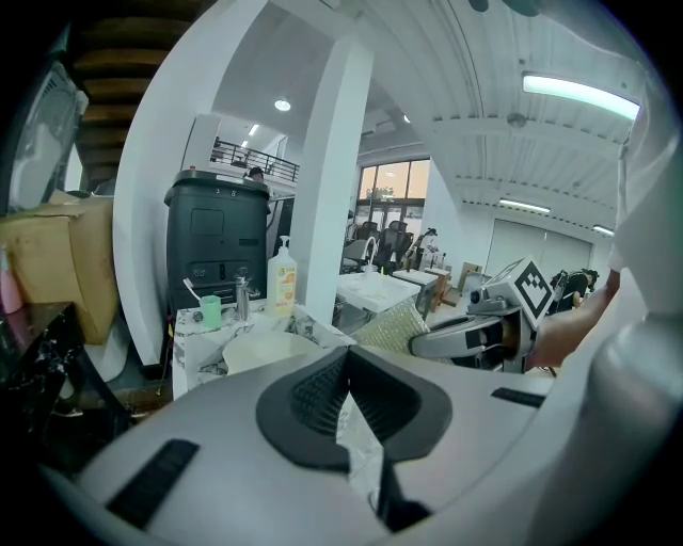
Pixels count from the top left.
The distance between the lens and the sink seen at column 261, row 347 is 518 mm.
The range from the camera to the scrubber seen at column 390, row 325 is 183 mm.
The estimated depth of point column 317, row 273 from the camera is 820 mm.
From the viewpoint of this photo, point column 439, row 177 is 5040 mm away.
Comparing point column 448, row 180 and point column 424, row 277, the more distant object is point column 448, row 180.
